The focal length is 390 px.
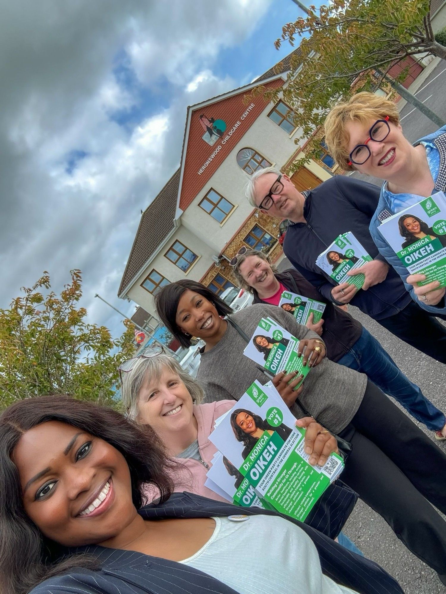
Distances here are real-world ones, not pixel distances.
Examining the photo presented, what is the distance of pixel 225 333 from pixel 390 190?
4.66 ft

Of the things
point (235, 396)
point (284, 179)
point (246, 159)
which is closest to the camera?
point (235, 396)

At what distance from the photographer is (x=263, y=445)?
2014 millimetres

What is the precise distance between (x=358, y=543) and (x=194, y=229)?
22179mm

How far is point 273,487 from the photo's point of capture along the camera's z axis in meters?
1.95

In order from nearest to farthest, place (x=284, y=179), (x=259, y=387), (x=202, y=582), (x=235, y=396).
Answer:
(x=202, y=582), (x=259, y=387), (x=235, y=396), (x=284, y=179)

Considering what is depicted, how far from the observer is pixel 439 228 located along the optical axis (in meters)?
2.14

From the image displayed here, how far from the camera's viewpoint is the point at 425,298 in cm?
238

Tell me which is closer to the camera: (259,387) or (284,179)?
(259,387)

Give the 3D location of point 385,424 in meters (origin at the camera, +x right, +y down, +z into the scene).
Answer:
(1.00, 0.79, 2.42)

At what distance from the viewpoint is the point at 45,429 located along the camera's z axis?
1.32m

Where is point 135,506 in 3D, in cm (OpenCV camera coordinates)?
(-34, 82, 154)

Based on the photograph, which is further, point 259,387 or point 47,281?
point 47,281

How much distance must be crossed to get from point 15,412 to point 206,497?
3.02 feet

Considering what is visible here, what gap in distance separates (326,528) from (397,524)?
463 mm

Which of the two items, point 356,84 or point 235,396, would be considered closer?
point 235,396

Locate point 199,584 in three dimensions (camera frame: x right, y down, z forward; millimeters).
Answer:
(-61, 763, 1040)

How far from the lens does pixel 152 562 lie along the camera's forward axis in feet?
3.74

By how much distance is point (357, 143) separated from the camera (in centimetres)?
239

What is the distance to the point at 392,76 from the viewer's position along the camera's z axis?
25.6 meters

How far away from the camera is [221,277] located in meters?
25.9

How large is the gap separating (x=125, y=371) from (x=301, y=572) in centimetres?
153

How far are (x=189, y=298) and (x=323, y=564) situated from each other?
1.71 m
